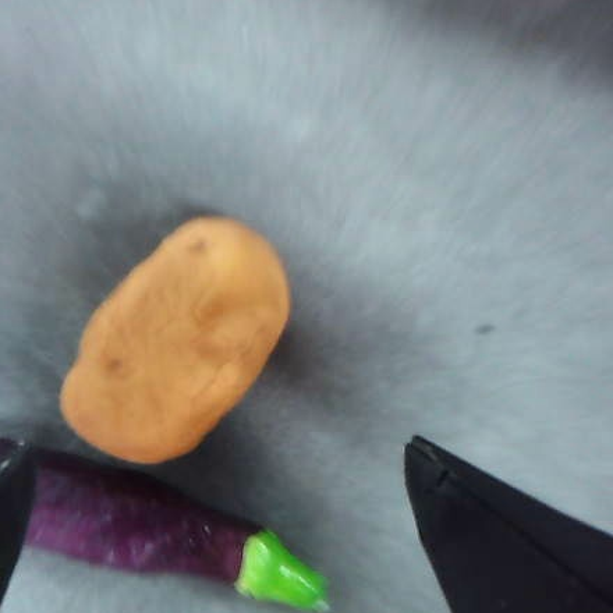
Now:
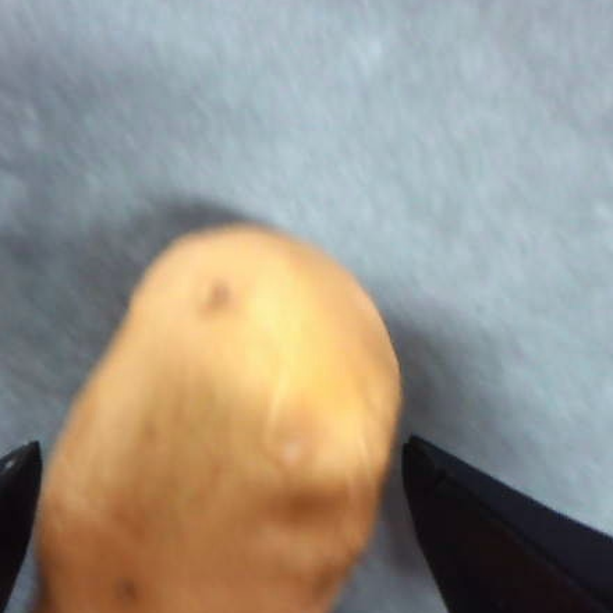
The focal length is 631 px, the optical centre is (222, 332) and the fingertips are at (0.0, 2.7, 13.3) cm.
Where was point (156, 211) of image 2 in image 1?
[177, 211]
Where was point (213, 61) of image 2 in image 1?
[215, 130]
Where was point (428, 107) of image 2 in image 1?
[332, 158]
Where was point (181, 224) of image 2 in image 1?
[191, 219]
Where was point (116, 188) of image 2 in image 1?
[156, 198]
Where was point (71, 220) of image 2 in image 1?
[129, 215]
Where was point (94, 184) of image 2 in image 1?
[144, 195]
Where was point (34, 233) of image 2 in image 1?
[107, 221]
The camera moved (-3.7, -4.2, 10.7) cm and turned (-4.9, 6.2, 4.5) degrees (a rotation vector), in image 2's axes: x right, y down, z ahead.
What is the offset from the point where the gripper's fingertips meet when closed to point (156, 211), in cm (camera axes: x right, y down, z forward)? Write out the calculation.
In image 1: (177, 211)
Lens distortion: small
Without the rotation = (177, 211) rotated by (4.9, -6.2, -4.5) degrees = (94, 159)
Parallax in x = 94 - 156 = -62 px
Pixels from centre = 94 - 222 = -128 px
Depth = (focal length * move right - pixels from centre * move ahead) / parallax = (631 * (-3.7) - (-128) * 10.7) / (-62) = (-2334.7 - (-1369.6)) / (-62) = -965.1 / (-62) = 15.6 cm
Right of the camera = (x - centre x) * depth / focal length = (156 - 222) * 15.6 / 631 = -1.6 cm
Down from the camera = (y - centre y) * depth / focal length = (211 - 332) * 15.6 / 631 = -3.0 cm
Offset = (right, down, depth) - fingertips = (-1.6, -3.0, 15.6) - (0.0, 2.7, 13.3) = (-1.6, -5.7, 2.3) cm
Between the fingers? no
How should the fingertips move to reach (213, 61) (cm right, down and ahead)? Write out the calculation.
In image 1: (215, 130)
Lens distortion: small
Without the rotation = (215, 130) rotated by (4.9, -6.2, -4.5) degrees = (126, 71)
Parallax in x = 126 - 213 = -87 px
Pixels from centre = 126 - 222 = -96 px
Depth = (focal length * move right - pixels from centre * move ahead) / parallax = (631 * (-3.7) - (-96) * 10.7) / (-87) = (-2334.7 - (-1027.2)) / (-87) = -1307.5 / (-87) = 15.0 cm
Right of the camera = (x - centre x) * depth / focal length = (213 - 222) * 15.0 / 631 = -0.2 cm
Down from the camera = (y - centre y) * depth / focal length = (61 - 332) * 15.0 / 631 = -6.4 cm
Offset = (right, down, depth) - fingertips = (-0.2, -6.4, 15.0) - (0.0, 2.7, 13.3) = (-0.2, -9.1, 1.7) cm
Between the fingers? no
